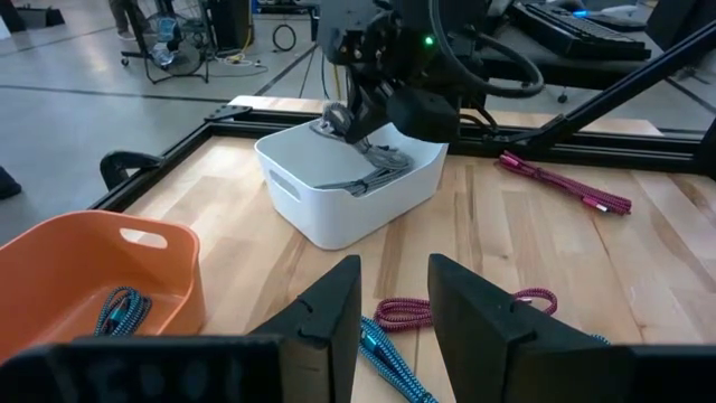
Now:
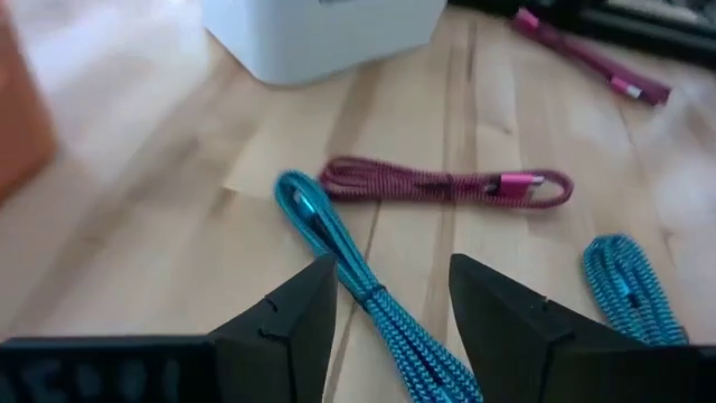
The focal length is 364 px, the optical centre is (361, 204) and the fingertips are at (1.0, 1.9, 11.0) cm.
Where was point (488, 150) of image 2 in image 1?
[493, 276]
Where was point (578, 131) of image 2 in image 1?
[562, 248]
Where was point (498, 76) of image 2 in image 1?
[493, 211]
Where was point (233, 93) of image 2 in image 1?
[304, 259]
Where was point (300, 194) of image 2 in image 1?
[364, 332]
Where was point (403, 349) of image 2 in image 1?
out of view
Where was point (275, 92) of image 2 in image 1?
[333, 253]
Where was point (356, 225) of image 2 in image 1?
[405, 349]
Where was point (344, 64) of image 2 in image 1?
[378, 224]
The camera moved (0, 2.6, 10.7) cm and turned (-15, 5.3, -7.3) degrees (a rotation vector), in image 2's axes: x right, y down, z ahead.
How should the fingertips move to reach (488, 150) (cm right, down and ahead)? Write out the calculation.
Same point in image 1: (493, 276)
Lens distortion: small
With the camera's turn undone = (493, 276) rotated by (15, -5.3, 7.3) degrees = (450, 193)
Disparity in y = 193 - 150 = 43 px
Pixels from centre = 193 - 204 = -11 px
Depth = (focal length · move down - pixels from centre · move ahead) / disparity = (364 · 2.6 - (-11) · 10.7) / 43 = (946.4 - (-117.7)) / 43 = 1064.1 / 43 = 24.7 cm
Right of the camera = (x - centre x) · depth / focal length = (488 - 361) · 24.7 / 364 = 8.6 cm
Down from the camera = (y - centre y) · depth / focal length = (150 - 204) · 24.7 / 364 = -3.7 cm
Offset = (right, down, depth) - fingertips = (8.6, -3.7, 24.7) - (1.0, 1.9, 11.0) = (7.6, -5.6, 13.7) cm
Is that point where the fingertips would close? no
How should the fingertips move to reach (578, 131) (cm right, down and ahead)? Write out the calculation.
Same point in image 1: (562, 248)
Lens distortion: small
With the camera's turn undone = (562, 248) rotated by (15, -5.3, 7.3) degrees = (518, 175)
Disparity in x = 518 - 578 = -60 px
Pixels from centre = 518 - 361 = 157 px
Depth = (focal length · move right - pixels from centre · move ahead) / disparity = (364 · 0 - 157 · 10.7) / (-60) = (0 - 1679.9) / (-60) = -1679.9 / (-60) = 28.0 cm
Right of the camera ≈ 17.0 cm
Down from the camera ≈ -5.7 cm
Offset = (right, down, depth) - fingertips = (17.0, -5.7, 28.0) - (1.0, 1.9, 11.0) = (16.0, -7.6, 17.0) cm
Is that point where the fingertips would close? no
